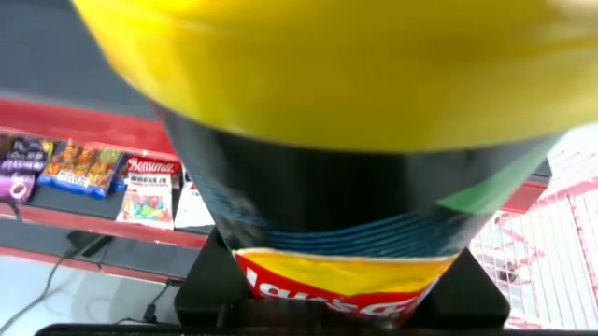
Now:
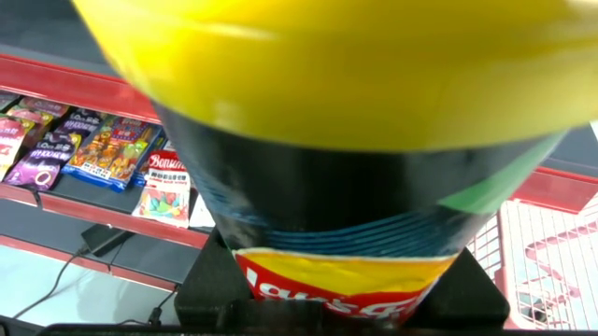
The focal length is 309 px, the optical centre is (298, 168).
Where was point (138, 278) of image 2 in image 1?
[131, 274]
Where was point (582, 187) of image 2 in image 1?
[530, 192]
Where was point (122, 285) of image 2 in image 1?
[115, 282]
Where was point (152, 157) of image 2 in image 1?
[130, 161]
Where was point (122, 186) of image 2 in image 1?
[103, 192]
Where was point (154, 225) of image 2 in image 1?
[139, 229]
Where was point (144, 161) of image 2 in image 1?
[122, 166]
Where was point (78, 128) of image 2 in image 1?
hidden
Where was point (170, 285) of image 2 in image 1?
[163, 278]
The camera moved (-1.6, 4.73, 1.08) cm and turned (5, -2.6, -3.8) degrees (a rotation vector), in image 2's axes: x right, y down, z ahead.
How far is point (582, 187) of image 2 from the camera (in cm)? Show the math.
In image 1: (530, 192)
Lens distortion: small
With the camera's turn undone = (530, 192) rotated by (-5, 2.6, 3.8) degrees = (553, 237)
Shift in y = 237 - 187 = 50 px
Pixels from centre = 237 - 168 = 69 px
Depth = (focal length * move down - pixels from centre * move ahead) / shift = (309 * 4.73 - 69 * 1.08) / 50 = (1461.57 - 74.52) / 50 = 1387.05 / 50 = 27.7 cm
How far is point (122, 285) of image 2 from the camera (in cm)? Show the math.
In image 1: (115, 282)
Lens distortion: small
With the camera's turn undone = (115, 282) rotated by (-5, 2.6, 3.8) degrees = (120, 298)
Shift in y = 298 - 285 = 13 px
Pixels from centre = 298 - 168 = 130 px
Depth = (focal length * move down - pixels from centre * move ahead) / shift = (309 * 4.73 - 130 * 1.08) / 13 = (1461.57 - 140.4) / 13 = 1321.17 / 13 = 101.6 cm
